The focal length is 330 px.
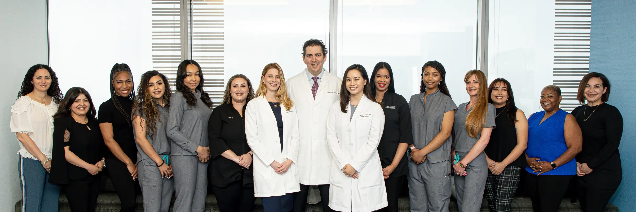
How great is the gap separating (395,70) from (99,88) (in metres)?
3.57

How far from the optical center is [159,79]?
9.02 ft

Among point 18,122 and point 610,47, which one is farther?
point 610,47

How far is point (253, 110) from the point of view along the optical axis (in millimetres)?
2611

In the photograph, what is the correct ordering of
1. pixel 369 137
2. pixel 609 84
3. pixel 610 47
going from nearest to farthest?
pixel 369 137 → pixel 609 84 → pixel 610 47

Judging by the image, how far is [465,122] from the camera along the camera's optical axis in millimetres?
2785

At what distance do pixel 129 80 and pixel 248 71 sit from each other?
4.50ft

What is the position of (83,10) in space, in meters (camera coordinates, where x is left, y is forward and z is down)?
(2.79, 3.96, -1.13)

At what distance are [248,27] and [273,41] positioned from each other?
0.34 meters

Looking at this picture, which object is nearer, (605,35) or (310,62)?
(310,62)

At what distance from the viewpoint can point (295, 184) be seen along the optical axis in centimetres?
266

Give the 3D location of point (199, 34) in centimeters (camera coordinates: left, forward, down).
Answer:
(144, 404, -86)

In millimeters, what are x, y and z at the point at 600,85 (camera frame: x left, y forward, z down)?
(-2517, 2975, -186)

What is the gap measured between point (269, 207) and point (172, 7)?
2.77 m

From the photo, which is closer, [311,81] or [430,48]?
[311,81]

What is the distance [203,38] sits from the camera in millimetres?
4039

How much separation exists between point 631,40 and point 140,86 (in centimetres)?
465

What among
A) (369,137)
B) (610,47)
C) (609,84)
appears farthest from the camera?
(610,47)

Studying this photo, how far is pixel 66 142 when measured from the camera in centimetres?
280

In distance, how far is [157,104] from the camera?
279cm

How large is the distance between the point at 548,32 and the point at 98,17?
5337 mm

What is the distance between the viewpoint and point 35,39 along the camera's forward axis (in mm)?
3691

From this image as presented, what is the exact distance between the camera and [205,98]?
299 cm
